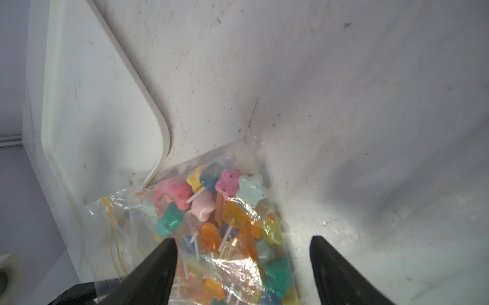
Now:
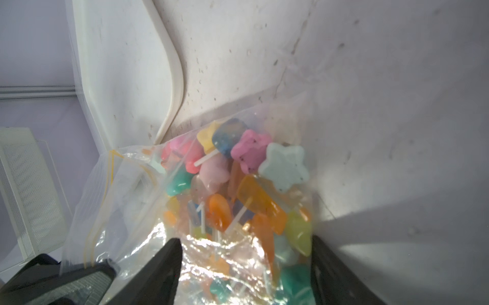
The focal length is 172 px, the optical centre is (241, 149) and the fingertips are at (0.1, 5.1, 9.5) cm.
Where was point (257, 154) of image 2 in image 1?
[233, 185]
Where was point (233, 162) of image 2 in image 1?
[217, 194]
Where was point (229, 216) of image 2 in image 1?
[219, 237]
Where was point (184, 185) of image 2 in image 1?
[176, 223]
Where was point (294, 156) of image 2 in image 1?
[256, 181]
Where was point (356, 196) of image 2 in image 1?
[296, 208]
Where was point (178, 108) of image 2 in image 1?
[165, 158]
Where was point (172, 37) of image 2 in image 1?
[159, 106]
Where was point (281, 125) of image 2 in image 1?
[244, 163]
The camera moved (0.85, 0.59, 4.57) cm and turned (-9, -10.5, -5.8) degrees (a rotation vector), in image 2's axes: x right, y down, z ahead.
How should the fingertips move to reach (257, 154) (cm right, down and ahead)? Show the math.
In image 1: (233, 185)
Lens distortion: small
Corrected for the turn = (233, 185) rotated by (9, 10.5, 5.8) degrees = (262, 158)
Parallax in x = 262 - 257 = 5 px, too small to triangulate
Depth ≈ 9.0 cm
Right of the camera = (x - centre x) × depth / focal length = (257 - 241) × 9.0 / 172 = 0.8 cm
Down from the camera = (y - centre y) × depth / focal length = (154 - 149) × 9.0 / 172 = 0.3 cm
Offset = (right, down, depth) - fingertips = (0.8, 0.3, 9.0) - (0.1, 5.1, 9.5) = (0.7, -4.8, -0.5) cm
Would closing now pinch that exact spot? no
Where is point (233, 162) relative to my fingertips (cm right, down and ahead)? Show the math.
In image 1: (217, 194)
Lens distortion: small
Corrected for the turn = (217, 194) rotated by (9, 10.5, 5.8) degrees = (246, 165)
Parallax in x = 246 - 233 = 13 px
Pixels from centre = 246 - 241 = 5 px
Depth = (focal length × move right - pixels from centre × move ahead) / parallax = (172 × 0.85 - 5 × 4.57) / 13 = (146.2 - 22.85) / 13 = 123.35 / 13 = 9.5 cm
Right of the camera = (x - centre x) × depth / focal length = (233 - 241) × 9.5 / 172 = -0.4 cm
Down from the camera = (y - centre y) × depth / focal length = (162 - 149) × 9.5 / 172 = 0.7 cm
Offset = (right, down, depth) - fingertips = (-0.4, 0.7, 9.5) - (0.1, 5.1, 9.5) = (-0.5, -4.4, 0.0) cm
Would closing now pinch that exact spot? no
